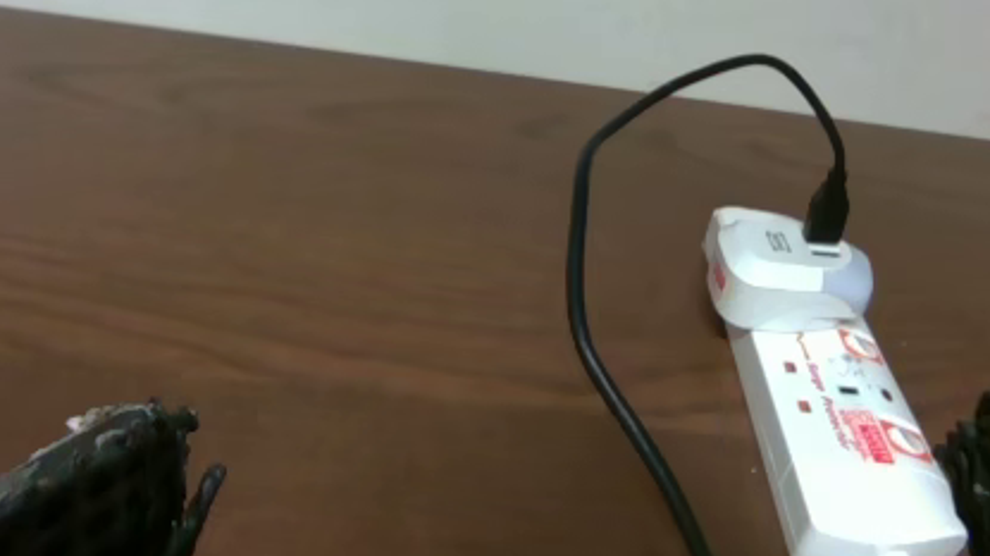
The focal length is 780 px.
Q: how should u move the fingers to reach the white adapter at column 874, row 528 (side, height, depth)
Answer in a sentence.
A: The gripper-frame move from the fingertips to the white adapter at column 874, row 528 is 0.107 m to the right, 0.140 m down and 0.118 m forward.
